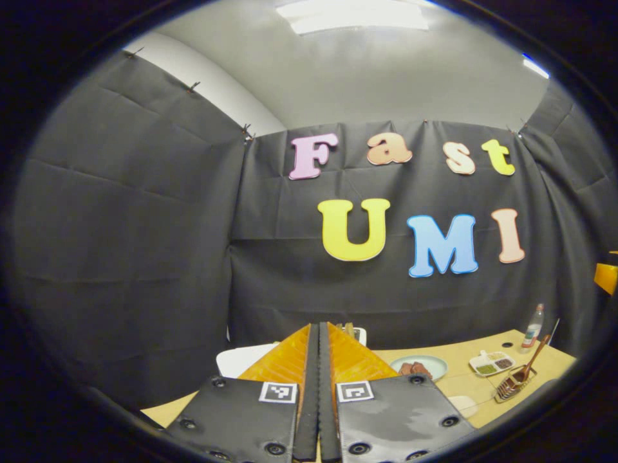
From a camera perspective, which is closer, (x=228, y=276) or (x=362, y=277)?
(x=362, y=277)

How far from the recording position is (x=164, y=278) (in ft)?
2.42

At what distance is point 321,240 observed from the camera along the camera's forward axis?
3.260ft

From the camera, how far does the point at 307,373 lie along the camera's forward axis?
7.0 cm

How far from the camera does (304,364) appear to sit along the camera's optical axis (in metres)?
0.08

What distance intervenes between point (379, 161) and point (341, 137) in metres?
0.32

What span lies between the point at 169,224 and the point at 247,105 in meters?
2.80

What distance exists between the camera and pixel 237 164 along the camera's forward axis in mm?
1274

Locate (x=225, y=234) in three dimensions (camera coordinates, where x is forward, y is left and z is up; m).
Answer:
(1.135, 0.489, -0.018)

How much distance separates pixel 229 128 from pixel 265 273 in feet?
3.73

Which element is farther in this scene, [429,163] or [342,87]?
[342,87]

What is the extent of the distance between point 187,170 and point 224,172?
0.968 feet

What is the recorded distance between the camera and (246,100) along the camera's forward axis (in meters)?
2.50

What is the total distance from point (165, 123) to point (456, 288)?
1.66 m

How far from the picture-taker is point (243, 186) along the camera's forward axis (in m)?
1.29

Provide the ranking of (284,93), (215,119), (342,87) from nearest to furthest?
(215,119) → (342,87) → (284,93)

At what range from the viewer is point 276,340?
93.2 centimetres

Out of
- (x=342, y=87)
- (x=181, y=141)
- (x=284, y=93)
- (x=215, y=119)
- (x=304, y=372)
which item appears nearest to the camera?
(x=304, y=372)

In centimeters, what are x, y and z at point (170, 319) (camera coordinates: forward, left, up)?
(71.5, 64.8, -46.2)

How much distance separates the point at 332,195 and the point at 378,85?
2383 millimetres

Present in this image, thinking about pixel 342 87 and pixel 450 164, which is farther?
pixel 342 87

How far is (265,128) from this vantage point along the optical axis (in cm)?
294.4

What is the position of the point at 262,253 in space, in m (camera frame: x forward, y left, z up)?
(1.079, 0.248, -0.131)
